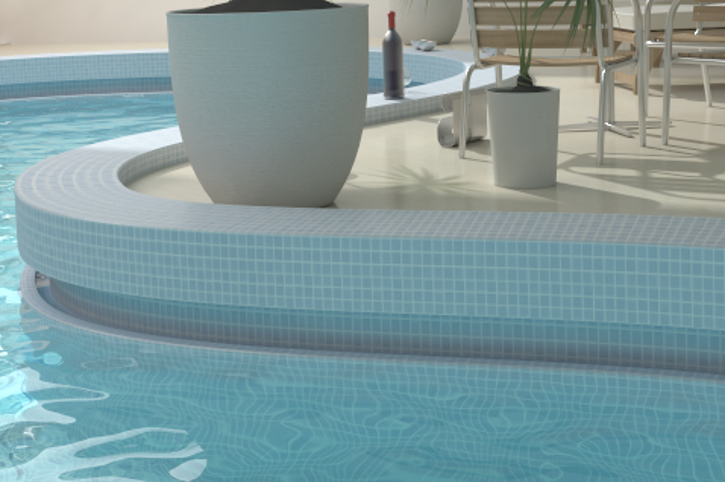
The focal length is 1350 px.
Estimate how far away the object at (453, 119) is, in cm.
563.5
